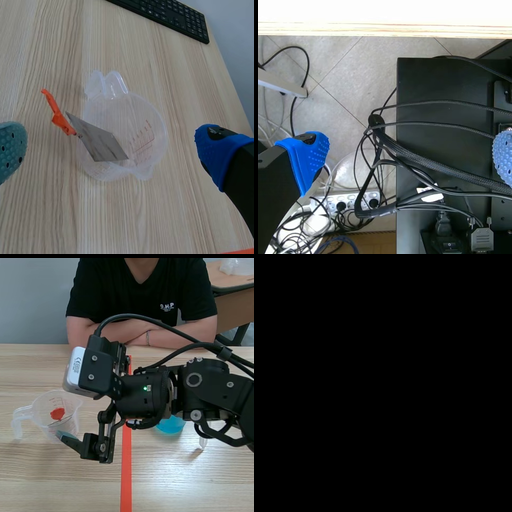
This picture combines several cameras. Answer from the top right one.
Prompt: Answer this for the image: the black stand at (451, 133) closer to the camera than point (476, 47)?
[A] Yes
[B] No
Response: [A] Yes

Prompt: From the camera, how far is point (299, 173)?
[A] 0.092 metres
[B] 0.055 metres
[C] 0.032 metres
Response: [A] 0.092 metres

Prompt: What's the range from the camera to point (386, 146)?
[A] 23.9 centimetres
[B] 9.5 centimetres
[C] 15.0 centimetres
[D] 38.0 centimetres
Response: [D] 38.0 centimetres

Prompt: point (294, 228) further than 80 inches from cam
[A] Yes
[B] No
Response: [B] No

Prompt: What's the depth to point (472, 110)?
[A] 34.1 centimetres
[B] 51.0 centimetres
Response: [A] 34.1 centimetres

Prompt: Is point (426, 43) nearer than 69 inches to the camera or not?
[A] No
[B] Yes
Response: [B] Yes

